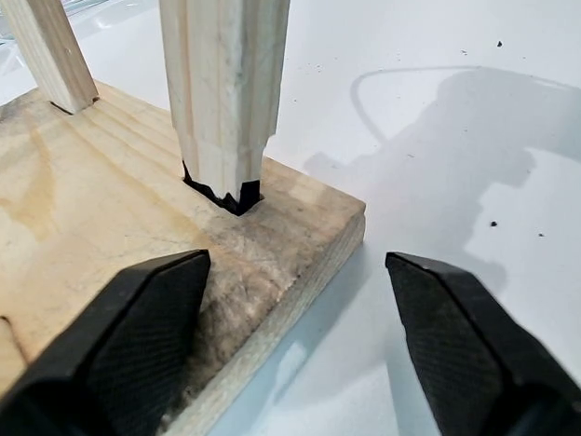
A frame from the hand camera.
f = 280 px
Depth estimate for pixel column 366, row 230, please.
13.7 centimeters.
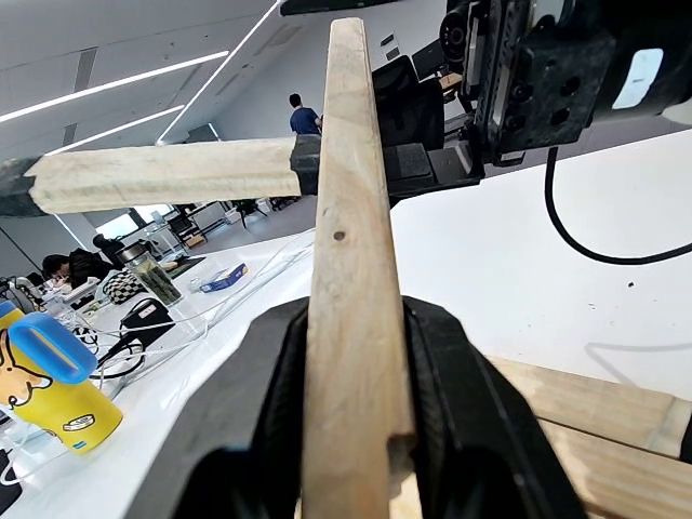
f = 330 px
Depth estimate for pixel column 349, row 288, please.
8.1 centimeters.
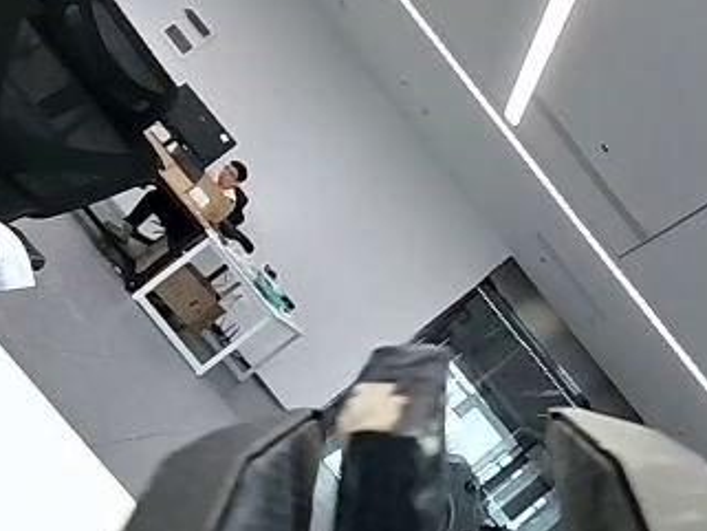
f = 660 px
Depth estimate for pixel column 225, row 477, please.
7.2 centimeters.
